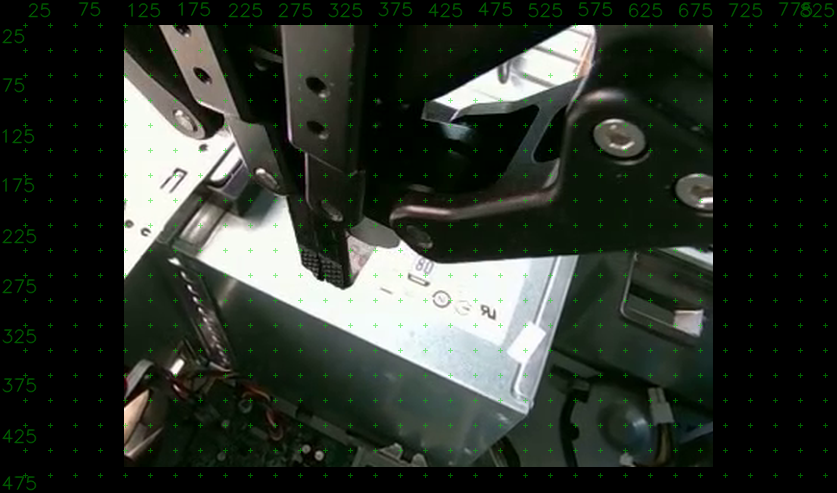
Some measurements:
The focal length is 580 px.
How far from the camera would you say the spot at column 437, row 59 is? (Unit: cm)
The depth is 7.9 cm.

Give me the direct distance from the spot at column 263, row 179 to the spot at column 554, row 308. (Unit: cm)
It comes to 12.8 cm.

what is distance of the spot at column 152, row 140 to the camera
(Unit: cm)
Around 42.0 cm.

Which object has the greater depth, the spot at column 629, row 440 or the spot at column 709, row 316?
It's the spot at column 629, row 440.

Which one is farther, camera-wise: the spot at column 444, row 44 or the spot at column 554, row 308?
The spot at column 554, row 308 is more distant.

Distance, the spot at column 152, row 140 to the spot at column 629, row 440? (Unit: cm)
Just about 37.9 cm.

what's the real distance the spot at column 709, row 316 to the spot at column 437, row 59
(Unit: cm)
Estimated: 18.6 cm.

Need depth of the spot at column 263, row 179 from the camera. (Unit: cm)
Somewhere near 12.6 cm.

